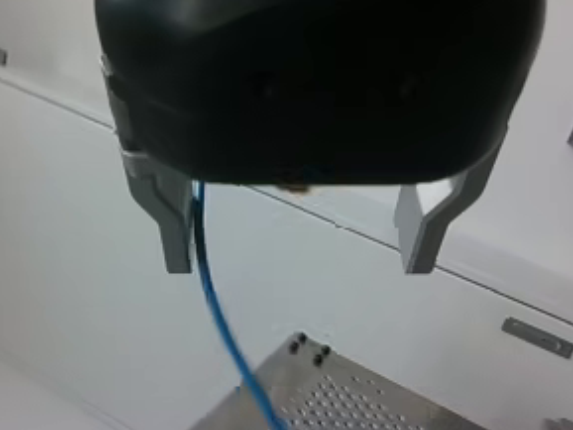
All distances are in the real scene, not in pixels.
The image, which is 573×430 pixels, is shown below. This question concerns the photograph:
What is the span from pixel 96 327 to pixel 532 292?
0.926 meters

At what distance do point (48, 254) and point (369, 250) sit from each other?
0.763 metres

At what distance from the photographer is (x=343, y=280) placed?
1131 millimetres

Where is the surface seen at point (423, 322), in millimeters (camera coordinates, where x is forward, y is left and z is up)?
(1093, -245, -193)

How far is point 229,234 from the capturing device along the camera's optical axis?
120.0 cm

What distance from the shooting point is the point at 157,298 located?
1.294m

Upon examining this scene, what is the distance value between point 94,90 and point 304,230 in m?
0.707

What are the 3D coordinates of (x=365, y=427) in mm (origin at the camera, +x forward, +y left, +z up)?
(560, -73, -197)

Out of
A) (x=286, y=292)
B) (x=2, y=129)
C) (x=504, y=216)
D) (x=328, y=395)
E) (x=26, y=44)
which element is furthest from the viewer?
(x=26, y=44)

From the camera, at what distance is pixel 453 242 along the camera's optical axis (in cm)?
121.1

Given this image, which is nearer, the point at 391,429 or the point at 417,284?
the point at 391,429

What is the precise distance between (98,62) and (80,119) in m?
0.298

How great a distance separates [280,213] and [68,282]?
56.9cm

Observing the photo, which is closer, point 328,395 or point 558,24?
point 328,395

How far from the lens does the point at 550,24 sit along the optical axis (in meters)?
1.211

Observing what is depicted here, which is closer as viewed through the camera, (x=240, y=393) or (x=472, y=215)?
(x=240, y=393)

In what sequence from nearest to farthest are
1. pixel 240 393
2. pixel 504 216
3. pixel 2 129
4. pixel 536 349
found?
pixel 240 393, pixel 536 349, pixel 504 216, pixel 2 129

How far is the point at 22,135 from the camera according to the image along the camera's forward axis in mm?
1354

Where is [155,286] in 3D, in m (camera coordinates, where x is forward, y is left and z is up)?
(1.291, 0.284, -0.155)

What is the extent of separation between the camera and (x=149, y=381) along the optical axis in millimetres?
1342

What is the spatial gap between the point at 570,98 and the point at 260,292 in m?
0.715

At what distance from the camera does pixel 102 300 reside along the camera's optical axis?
53.19 inches

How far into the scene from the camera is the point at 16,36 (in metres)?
1.602
